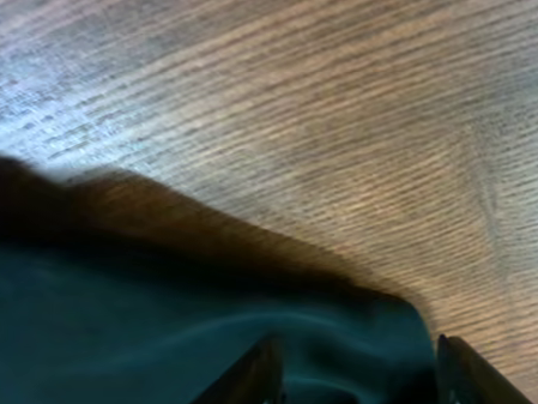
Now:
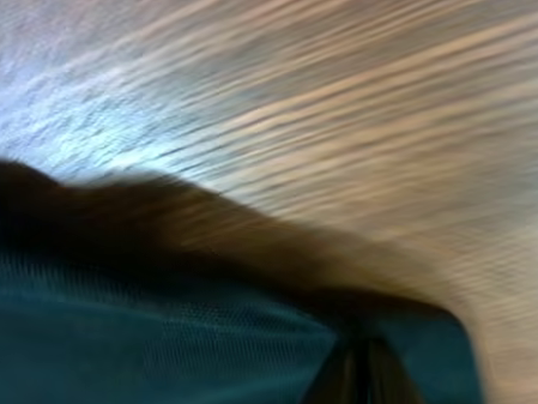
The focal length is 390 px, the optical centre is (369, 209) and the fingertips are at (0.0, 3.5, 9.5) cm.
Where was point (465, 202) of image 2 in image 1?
[367, 134]
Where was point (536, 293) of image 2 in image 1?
[436, 215]
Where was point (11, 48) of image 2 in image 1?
out of view
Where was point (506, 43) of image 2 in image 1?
out of view
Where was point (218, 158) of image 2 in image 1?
[134, 106]
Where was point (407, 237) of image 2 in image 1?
[318, 171]
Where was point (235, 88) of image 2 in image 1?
[144, 34]
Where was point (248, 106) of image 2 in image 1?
[159, 52]
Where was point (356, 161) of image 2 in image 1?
[266, 102]
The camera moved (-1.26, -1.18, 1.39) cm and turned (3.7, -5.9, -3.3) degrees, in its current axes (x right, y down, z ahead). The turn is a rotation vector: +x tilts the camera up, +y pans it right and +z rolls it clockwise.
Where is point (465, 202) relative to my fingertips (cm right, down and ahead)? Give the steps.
Same point in image 1: (367, 134)
Lens distortion: small
Corrected for the turn = (367, 134) rotated by (-3.7, 5.9, 3.3) degrees = (411, 161)
Parallax in x = 411 - 465 = -54 px
Pixels from centre = 411 - 369 = 42 px
Depth = (focal length * move right - pixels from centre * move ahead) / parallax = (390 * (-1.26) - 42 * 1.39) / (-54) = (-491.4 - 58.38) / (-54) = -549.78 / (-54) = 10.2 cm
Right of the camera = (x - centre x) * depth / focal length = (465 - 369) * 10.2 / 390 = 2.5 cm
Down from the camera = (y - centre y) * depth / focal length = (202 - 209) * 10.2 / 390 = -0.2 cm
Offset = (right, down, depth) - fingertips = (2.5, -0.2, 10.2) - (0.0, 3.5, 9.5) = (2.5, -3.7, 0.7) cm
Would closing now pinch that exact spot? no
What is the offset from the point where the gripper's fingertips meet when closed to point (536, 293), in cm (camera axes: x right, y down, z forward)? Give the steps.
Same point in image 1: (436, 215)
Lens distortion: small
Corrected for the turn = (436, 215) rotated by (-3.7, 5.9, 3.3) degrees = (477, 246)
Parallax in x = 477 - 536 = -59 px
Pixels from centre = 477 - 369 = 108 px
Depth = (focal length * move right - pixels from centre * move ahead) / parallax = (390 * (-1.26) - 108 * 1.39) / (-59) = (-491.4 - 150.12) / (-59) = -641.52 / (-59) = 10.9 cm
Right of the camera = (x - centre x) * depth / focal length = (536 - 369) * 10.9 / 390 = 4.7 cm
Down from the camera = (y - centre y) * depth / focal length = (293 - 209) * 10.9 / 390 = 2.3 cm
Offset = (right, down, depth) - fingertips = (4.7, 2.3, 10.9) - (0.0, 3.5, 9.5) = (4.7, -1.2, 1.4) cm
Would closing now pinch that exact spot? no
